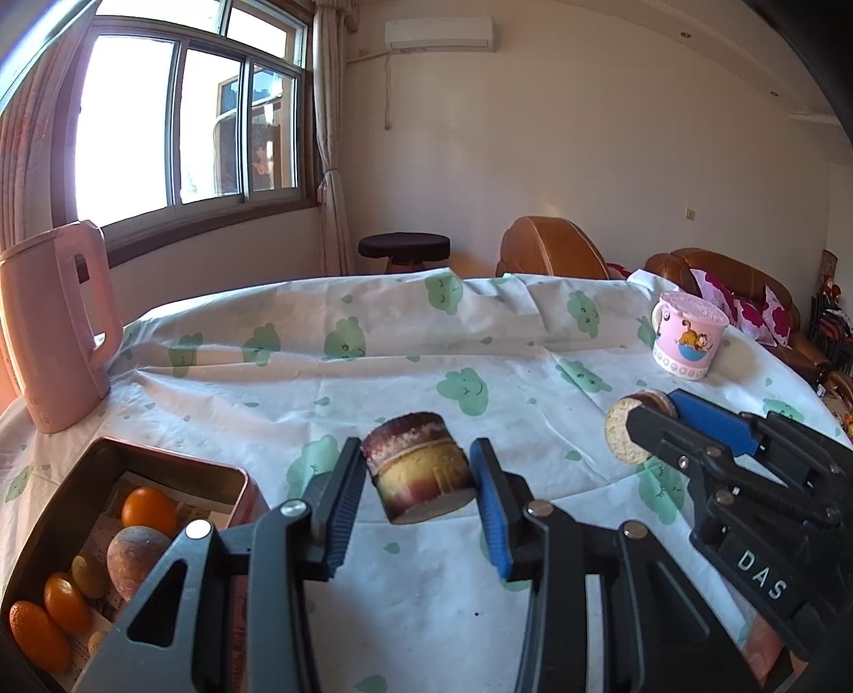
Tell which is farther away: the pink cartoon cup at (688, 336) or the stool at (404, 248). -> the stool
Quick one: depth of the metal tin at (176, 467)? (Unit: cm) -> 14.9 cm
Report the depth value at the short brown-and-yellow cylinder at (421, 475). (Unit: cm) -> 9.3 cm
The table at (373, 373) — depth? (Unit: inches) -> 11.9 in
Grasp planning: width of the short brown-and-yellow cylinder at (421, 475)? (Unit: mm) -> 31 mm
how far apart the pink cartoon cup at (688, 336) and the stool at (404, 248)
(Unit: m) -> 1.777 m
